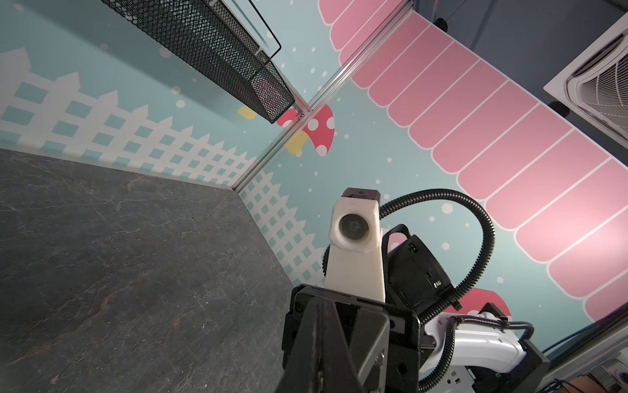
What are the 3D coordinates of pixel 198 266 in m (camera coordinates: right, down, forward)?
(-0.285, 0.170, 0.522)

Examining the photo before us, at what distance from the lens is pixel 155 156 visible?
0.617m

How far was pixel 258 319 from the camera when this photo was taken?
21.99 inches

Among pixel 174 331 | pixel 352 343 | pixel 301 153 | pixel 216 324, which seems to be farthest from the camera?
pixel 301 153

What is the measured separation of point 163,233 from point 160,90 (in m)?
0.310

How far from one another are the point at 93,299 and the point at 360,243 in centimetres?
43.1

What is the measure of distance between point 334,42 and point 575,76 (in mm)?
2017

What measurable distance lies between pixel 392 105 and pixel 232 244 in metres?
0.690

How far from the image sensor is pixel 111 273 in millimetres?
375

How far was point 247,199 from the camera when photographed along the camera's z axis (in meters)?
0.953

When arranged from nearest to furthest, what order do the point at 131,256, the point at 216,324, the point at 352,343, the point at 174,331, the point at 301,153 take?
the point at 352,343 < the point at 174,331 < the point at 131,256 < the point at 216,324 < the point at 301,153

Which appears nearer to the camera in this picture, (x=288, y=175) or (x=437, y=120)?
(x=437, y=120)

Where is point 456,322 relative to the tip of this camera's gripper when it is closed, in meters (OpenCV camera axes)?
(0.186, 0.115, 0.200)

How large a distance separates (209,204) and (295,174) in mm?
331

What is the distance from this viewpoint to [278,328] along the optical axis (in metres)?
0.587

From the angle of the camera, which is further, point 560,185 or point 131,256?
point 560,185

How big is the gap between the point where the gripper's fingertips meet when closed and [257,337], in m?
0.525

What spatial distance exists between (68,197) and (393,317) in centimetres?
57.2

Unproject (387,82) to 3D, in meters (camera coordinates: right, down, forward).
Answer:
(0.250, -0.365, 0.795)

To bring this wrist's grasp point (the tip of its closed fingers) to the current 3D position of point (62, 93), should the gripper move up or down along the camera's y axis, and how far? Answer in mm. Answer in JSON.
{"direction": "up", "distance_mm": 217}

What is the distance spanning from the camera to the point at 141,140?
56.3cm

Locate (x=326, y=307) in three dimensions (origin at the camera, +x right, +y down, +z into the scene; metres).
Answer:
(0.004, 0.044, 0.088)

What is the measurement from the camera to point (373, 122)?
2.611 ft

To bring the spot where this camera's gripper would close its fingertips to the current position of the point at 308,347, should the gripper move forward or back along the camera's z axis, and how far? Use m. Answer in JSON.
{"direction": "back", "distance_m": 0.023}

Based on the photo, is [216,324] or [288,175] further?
[288,175]

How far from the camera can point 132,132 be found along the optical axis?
0.533 meters

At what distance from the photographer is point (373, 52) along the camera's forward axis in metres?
0.827
